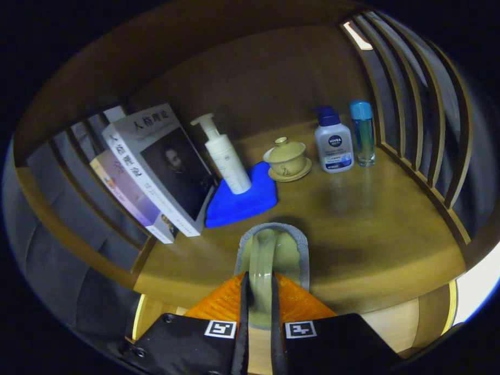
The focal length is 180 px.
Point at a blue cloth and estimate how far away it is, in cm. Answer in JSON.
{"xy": [231, 207], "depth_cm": 29.3}
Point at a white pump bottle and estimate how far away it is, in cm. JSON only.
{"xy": [219, 146], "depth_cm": 27.0}
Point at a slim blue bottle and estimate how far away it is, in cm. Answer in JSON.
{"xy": [360, 108], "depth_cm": 20.4}
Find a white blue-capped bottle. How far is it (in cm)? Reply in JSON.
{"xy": [333, 134], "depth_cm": 24.4}
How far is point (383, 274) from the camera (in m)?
0.14
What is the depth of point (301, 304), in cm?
8.9
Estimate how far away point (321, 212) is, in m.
0.25
